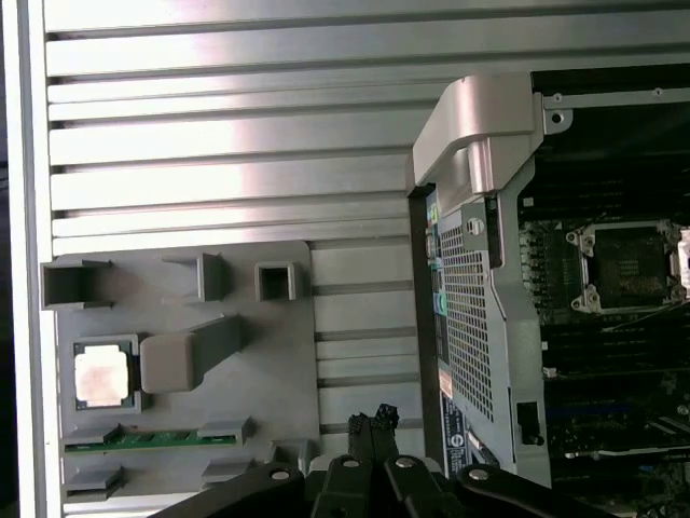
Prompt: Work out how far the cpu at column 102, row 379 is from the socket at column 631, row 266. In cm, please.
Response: 44.5 cm.

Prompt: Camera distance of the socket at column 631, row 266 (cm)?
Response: 35.1 cm.

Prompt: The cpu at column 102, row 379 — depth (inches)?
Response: 13.6 in.

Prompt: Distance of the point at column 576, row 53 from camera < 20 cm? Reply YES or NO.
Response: NO.

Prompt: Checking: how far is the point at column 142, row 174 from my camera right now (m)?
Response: 0.373 m.

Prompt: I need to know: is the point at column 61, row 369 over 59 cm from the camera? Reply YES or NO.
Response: NO.

